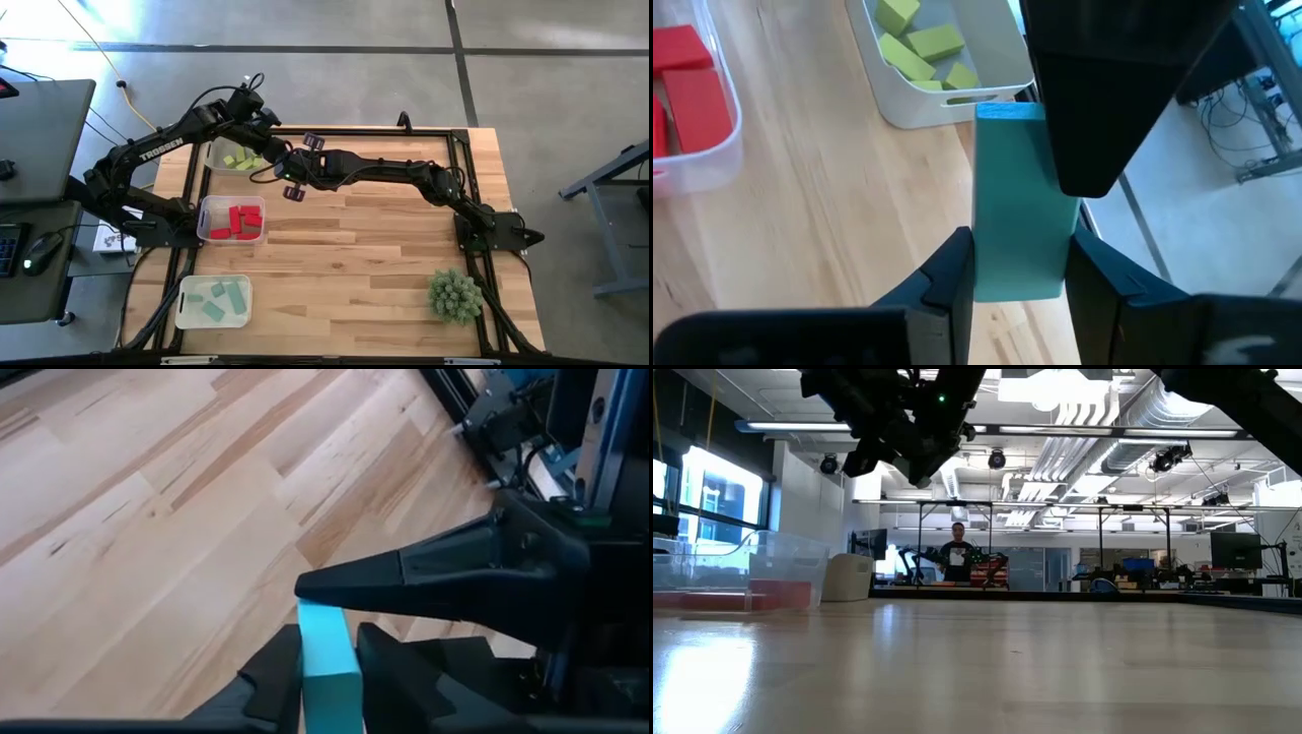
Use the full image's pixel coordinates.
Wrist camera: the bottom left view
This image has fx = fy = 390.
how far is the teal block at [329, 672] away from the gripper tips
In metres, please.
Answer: 0.02 metres away.
